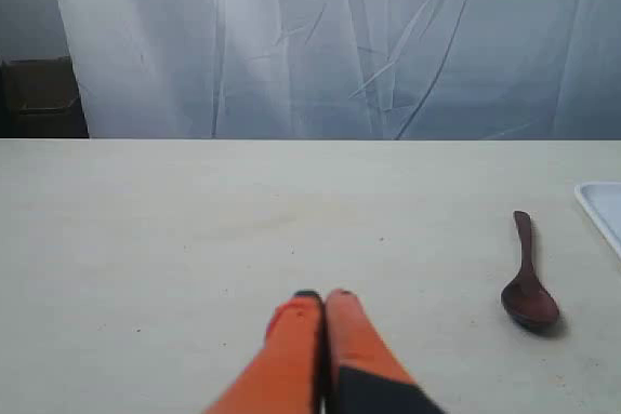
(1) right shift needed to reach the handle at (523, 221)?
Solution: yes
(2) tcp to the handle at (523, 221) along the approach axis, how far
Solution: 0.370 m more.
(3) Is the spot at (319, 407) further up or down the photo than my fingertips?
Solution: In the photo, the spot at (319, 407) appears further down.
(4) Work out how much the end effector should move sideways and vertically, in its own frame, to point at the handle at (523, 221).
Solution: The gripper should go 0.193 m to the right and 0.140 m down.
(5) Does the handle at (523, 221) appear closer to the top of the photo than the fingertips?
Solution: Yes.
